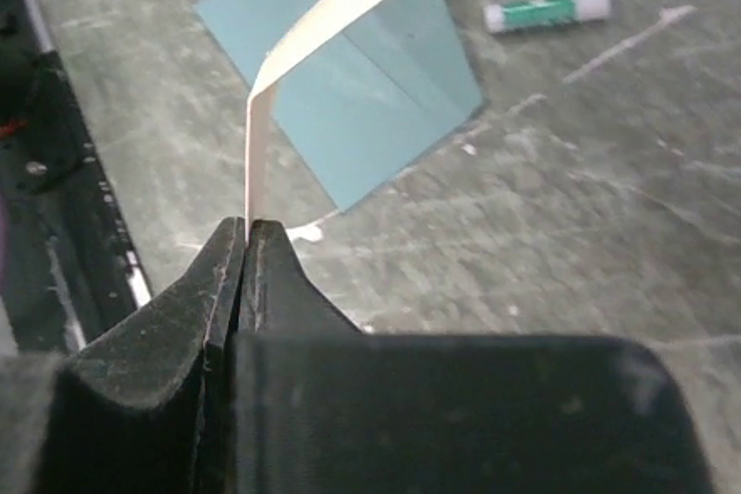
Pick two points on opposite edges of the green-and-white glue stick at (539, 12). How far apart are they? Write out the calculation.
Actual span ~ 8.2 cm
Edges: (486, 20), (609, 3)
Span in pixels = sqrt((609 - 486)**2 + (20 - 3)**2) = 124 px
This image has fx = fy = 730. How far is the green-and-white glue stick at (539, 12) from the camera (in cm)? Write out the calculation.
Depth = focal length * actual span / span in pixels = 730 * 8.2 / 124 = 48.3 cm
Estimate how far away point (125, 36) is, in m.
0.628
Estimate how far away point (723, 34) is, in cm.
48.0
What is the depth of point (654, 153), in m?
0.472
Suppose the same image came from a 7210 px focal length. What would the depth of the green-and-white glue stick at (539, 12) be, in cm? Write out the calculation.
Depth = focal length * actual span / span in pixels = 7210 * 8.2 / 124 = 476.8 cm
